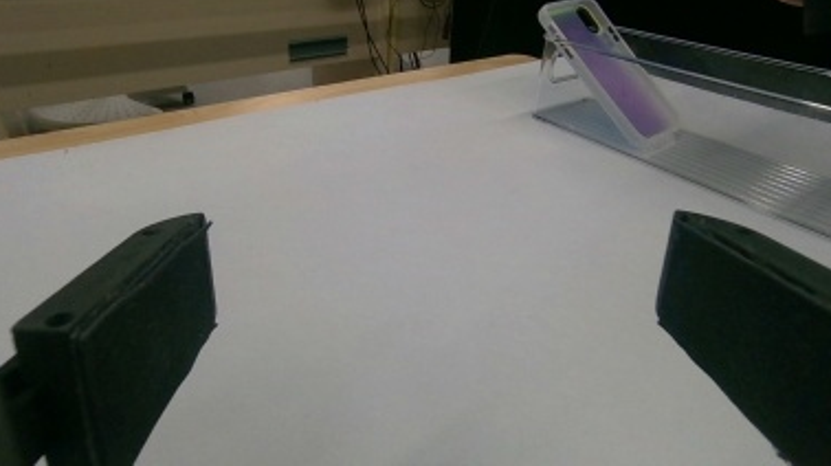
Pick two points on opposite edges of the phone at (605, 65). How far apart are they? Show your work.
Real size ≈ 15.3 cm
Opposite edges: (559, 2), (664, 146)
Apparent size = √((664 - 559)² + (146 - 2)²) = 178 px
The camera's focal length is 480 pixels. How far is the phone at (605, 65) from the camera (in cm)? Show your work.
Depth = focal length × real size / apparent size = 480 × 15.3 / 178 = 41.3 cm
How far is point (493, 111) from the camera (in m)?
0.45
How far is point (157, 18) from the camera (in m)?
1.26
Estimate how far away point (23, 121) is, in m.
1.21
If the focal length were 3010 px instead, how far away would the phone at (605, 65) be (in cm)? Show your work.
Depth = focal length × real size / apparent size = 3010 × 15.3 / 178 = 258.7 cm
